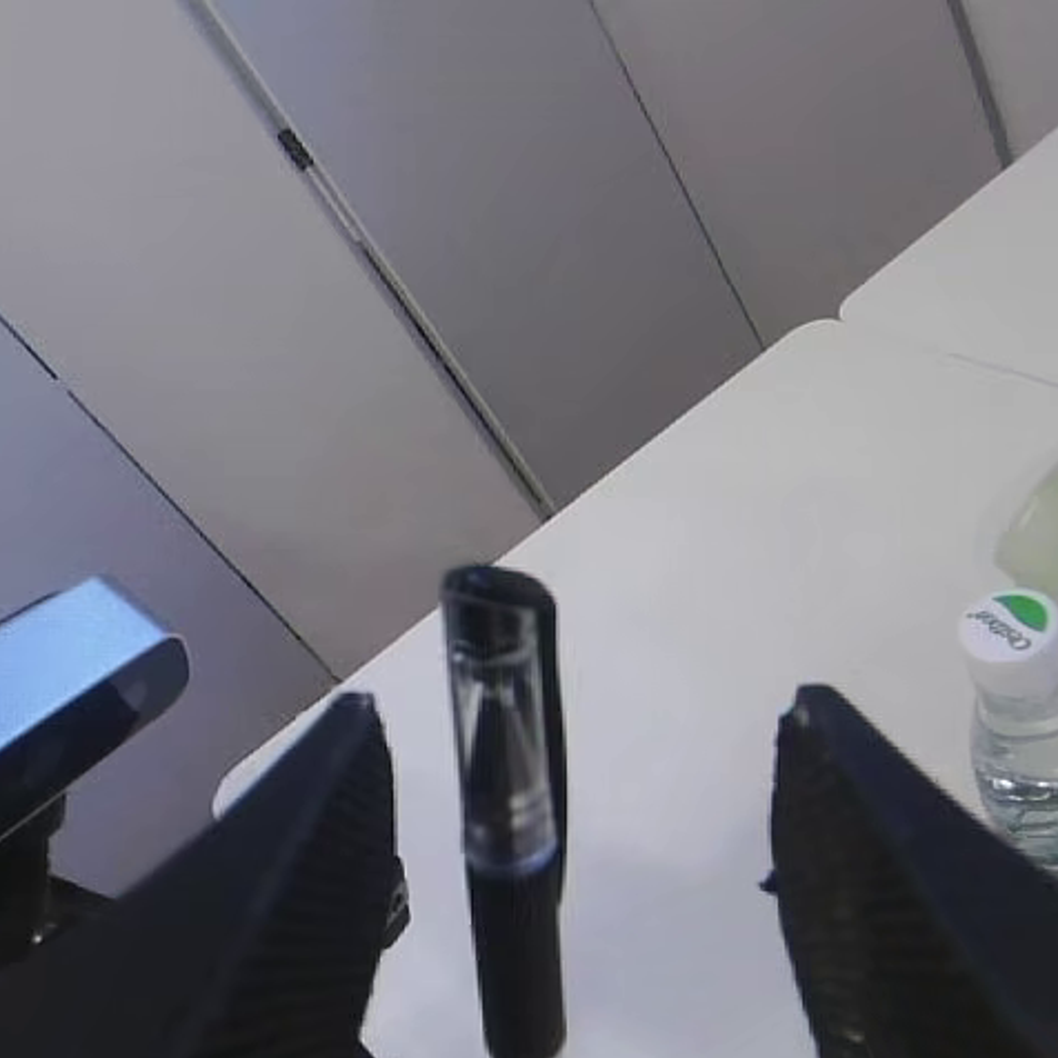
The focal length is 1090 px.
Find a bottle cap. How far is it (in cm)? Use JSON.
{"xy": [1021, 654], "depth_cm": 33.2}
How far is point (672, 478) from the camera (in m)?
0.843
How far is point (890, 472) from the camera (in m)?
0.718
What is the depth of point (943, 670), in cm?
57.4
